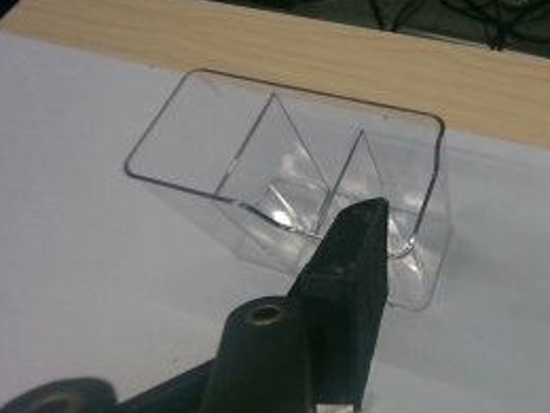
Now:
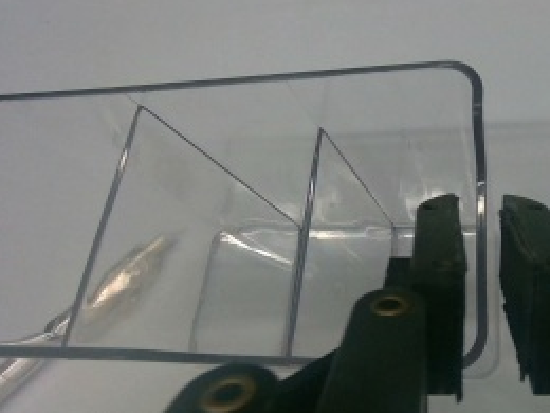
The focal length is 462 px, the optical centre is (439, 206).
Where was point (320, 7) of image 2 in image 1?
[524, 206]
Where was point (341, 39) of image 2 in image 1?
[539, 246]
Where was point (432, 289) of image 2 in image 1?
on the gripper
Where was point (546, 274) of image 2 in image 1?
on the gripper
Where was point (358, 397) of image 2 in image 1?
on the gripper
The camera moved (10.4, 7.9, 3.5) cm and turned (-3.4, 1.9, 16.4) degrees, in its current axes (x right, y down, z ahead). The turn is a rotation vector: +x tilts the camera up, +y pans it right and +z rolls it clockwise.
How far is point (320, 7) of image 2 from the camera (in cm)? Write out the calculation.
In image 1: (524, 206)
Lens distortion: small
Without the rotation = (524, 206) rotated by (3.4, -1.9, -16.4) degrees = (501, 157)
Disparity in x = 501 - 320 = 181 px
Pixels from centre = 501 - 439 = 62 px
Depth = (focal length × move right - pixels from centre × move ahead) / disparity = (462 × 10.4 - 62 × 3.5) / 181 = (4804.8 - 217) / 181 = 4587.8 / 181 = 25.3 cm
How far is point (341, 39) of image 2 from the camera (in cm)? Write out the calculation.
In image 1: (539, 246)
Lens distortion: small
Without the rotation = (539, 246) rotated by (3.4, -1.9, -16.4) degrees = (526, 191)
Disparity in x = 526 - 341 = 185 px
Pixels from centre = 526 - 439 = 87 px
Depth = (focal length × move right - pixels from centre × move ahead) / disparity = (462 × 10.4 - 87 × 3.5) / 185 = (4804.8 - 304.5) / 185 = 4500.3 / 185 = 24.3 cm
